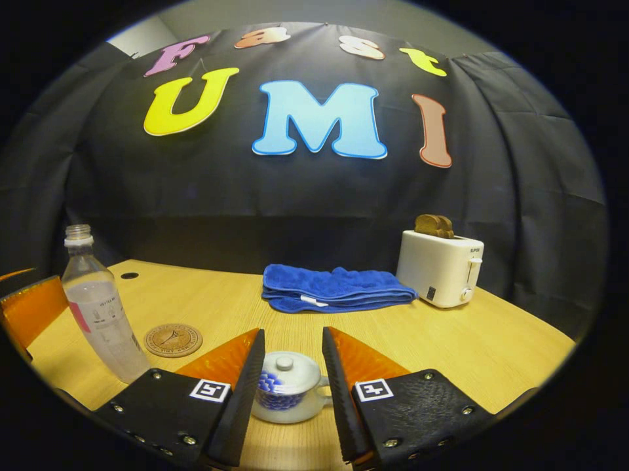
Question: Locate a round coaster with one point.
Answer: 173,341

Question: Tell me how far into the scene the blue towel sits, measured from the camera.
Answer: 451 mm

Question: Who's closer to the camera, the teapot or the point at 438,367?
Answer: The teapot

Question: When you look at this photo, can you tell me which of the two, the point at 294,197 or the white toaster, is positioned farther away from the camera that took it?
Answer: The point at 294,197

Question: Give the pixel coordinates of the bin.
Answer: Can't see any bin

